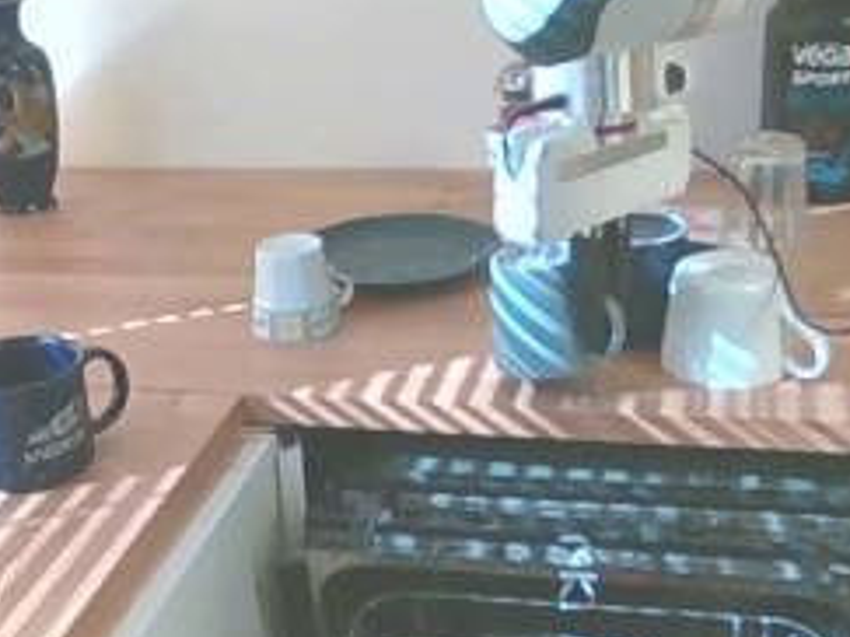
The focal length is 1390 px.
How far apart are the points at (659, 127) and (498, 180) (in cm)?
15.7
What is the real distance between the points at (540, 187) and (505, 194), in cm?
2.5
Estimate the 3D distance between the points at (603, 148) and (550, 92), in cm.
5.8
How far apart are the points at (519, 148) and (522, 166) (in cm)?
1.3
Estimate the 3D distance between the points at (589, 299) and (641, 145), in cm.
11.9
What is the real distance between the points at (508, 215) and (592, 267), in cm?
10.1
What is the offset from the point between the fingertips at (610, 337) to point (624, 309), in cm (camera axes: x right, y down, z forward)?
0.8, -2.1, -1.1
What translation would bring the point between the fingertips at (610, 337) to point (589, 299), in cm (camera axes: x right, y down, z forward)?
-1.9, -2.9, -1.5
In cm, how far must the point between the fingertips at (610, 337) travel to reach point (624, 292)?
3.7
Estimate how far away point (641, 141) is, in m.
1.016
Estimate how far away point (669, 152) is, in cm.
103.8
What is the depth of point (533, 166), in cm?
93.1
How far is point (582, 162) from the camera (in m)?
0.970
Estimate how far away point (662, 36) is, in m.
0.867
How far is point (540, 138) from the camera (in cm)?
93.4
